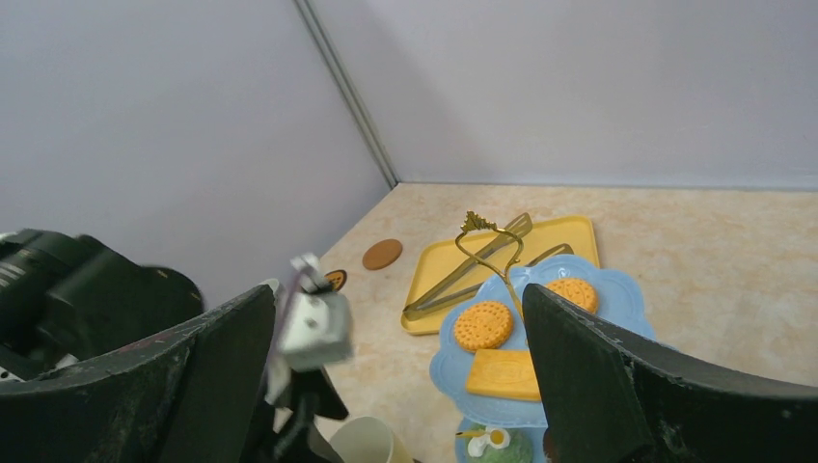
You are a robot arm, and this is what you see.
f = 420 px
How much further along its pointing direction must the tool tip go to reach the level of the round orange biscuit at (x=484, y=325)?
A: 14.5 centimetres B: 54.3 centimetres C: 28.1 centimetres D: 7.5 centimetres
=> D
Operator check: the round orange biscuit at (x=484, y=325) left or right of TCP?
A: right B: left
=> A
